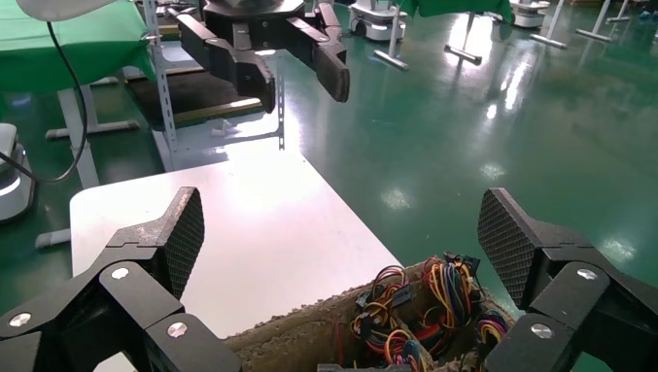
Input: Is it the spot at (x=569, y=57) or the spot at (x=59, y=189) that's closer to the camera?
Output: The spot at (x=59, y=189).
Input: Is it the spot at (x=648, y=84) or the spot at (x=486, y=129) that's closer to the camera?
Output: The spot at (x=486, y=129).
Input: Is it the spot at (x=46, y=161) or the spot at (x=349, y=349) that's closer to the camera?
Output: The spot at (x=349, y=349).
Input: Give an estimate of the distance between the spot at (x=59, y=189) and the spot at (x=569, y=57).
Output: 13.7 ft.
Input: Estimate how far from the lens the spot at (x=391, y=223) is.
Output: 6.3 ft.
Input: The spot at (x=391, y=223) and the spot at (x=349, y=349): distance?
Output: 4.9 ft.
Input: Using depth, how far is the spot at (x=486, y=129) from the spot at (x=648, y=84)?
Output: 5.9 ft.
